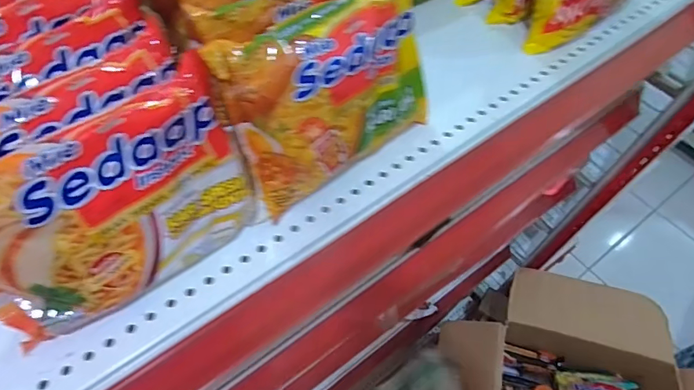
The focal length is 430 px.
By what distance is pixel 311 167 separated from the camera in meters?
0.274

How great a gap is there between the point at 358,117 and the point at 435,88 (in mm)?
108

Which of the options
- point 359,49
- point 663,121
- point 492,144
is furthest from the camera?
point 663,121

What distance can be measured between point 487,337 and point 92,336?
0.718 metres

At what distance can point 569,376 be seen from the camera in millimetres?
884

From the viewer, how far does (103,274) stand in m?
0.221

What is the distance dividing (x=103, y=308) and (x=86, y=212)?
0.196 feet

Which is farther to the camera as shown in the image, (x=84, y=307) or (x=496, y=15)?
(x=496, y=15)

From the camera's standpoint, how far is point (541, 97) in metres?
0.357

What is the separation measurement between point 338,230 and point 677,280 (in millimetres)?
1737

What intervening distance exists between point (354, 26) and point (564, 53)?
22.1 centimetres

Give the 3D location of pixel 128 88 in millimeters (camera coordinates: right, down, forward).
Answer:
(-119, -58, 226)

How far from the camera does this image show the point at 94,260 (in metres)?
0.214

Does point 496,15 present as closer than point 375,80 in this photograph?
No

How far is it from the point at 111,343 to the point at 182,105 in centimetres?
14.0

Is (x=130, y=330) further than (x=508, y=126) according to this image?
No

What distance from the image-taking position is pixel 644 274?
5.351ft

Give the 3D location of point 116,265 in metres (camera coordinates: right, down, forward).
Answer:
(-0.123, 0.038, 0.223)

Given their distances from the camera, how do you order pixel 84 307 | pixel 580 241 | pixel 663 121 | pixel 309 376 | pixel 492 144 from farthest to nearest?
pixel 580 241 → pixel 663 121 → pixel 309 376 → pixel 492 144 → pixel 84 307

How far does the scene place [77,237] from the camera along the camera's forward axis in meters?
0.206

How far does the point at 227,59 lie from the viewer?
23.6cm

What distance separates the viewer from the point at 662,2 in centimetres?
43.1

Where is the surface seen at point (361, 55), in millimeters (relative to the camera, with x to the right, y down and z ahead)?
(8, -84, 260)
